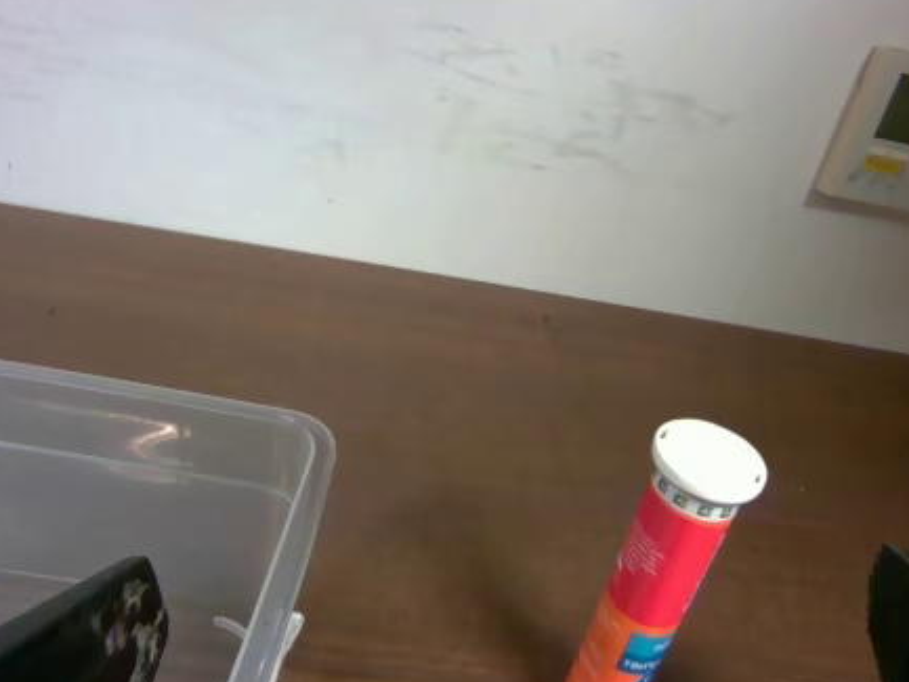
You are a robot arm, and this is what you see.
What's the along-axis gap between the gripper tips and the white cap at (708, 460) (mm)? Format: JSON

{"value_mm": 94}

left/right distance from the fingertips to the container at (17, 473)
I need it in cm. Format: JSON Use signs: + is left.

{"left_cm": 17.8}

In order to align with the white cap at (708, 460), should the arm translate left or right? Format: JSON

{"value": "right"}

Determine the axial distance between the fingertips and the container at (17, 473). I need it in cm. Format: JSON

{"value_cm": 13.7}

